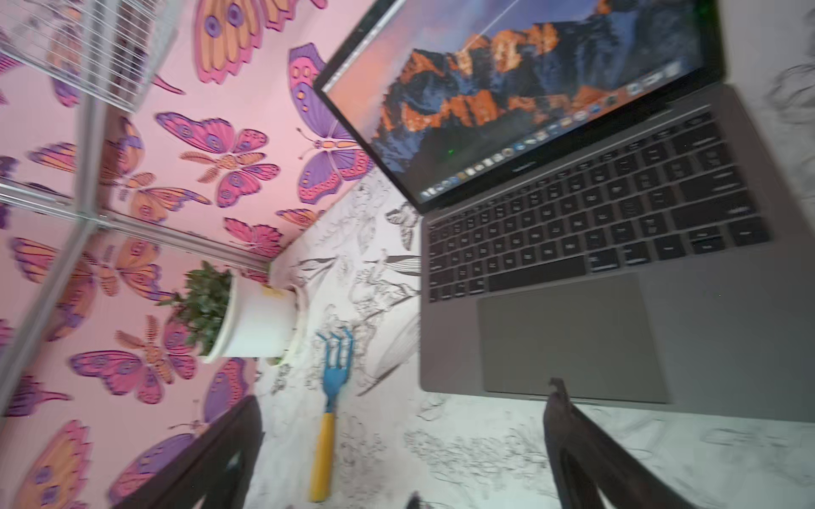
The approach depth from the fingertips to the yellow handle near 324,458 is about 17.8 cm.
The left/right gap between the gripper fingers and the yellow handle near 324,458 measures 11.1 cm left.
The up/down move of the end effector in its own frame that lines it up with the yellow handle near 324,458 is 34.5 cm down.
